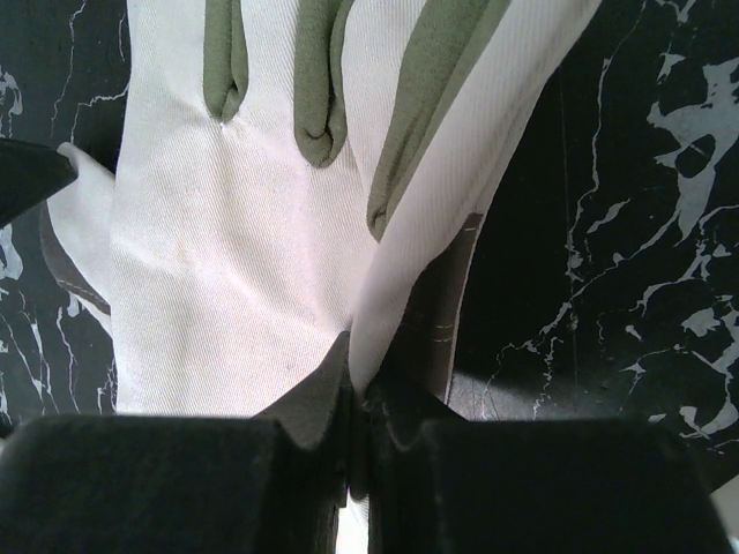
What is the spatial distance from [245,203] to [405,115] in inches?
2.34

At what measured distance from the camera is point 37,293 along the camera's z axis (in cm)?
22.4

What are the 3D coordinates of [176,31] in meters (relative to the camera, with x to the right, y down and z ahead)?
(-0.055, -0.071, 0.128)

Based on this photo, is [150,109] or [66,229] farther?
[66,229]

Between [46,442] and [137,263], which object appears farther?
[137,263]

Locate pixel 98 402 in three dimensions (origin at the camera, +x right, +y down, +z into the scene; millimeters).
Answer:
(-137, 61, 227)

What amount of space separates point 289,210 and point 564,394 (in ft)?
0.320

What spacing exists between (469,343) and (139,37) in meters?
0.136

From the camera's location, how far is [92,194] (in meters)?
0.164

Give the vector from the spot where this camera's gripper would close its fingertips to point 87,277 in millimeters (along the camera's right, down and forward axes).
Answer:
(-106, -21, 23)

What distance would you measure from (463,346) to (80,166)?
6.03 inches

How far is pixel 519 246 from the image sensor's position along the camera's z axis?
128 millimetres

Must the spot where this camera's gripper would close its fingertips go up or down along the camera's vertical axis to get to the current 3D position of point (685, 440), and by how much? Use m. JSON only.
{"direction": "down", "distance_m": 0.024}

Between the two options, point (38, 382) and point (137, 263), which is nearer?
point (137, 263)

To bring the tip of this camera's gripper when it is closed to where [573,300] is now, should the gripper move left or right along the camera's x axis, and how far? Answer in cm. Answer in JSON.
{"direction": "right", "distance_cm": 5.9}

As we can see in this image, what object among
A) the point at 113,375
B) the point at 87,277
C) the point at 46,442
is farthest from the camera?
the point at 113,375

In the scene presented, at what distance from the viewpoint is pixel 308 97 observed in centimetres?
11.6

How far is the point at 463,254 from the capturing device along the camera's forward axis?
0.112 metres

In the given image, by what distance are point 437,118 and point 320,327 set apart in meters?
0.076

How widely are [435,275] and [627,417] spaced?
72 mm

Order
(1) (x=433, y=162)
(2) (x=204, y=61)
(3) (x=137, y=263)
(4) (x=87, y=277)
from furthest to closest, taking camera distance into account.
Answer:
(4) (x=87, y=277)
(3) (x=137, y=263)
(2) (x=204, y=61)
(1) (x=433, y=162)

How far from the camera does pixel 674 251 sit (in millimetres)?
113

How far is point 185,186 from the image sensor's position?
137mm

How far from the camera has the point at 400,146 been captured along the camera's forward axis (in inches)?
3.98

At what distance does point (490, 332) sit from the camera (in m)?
0.138

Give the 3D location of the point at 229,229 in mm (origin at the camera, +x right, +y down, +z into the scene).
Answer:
(-43, -16, 138)

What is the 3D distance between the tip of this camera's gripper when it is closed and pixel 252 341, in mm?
37
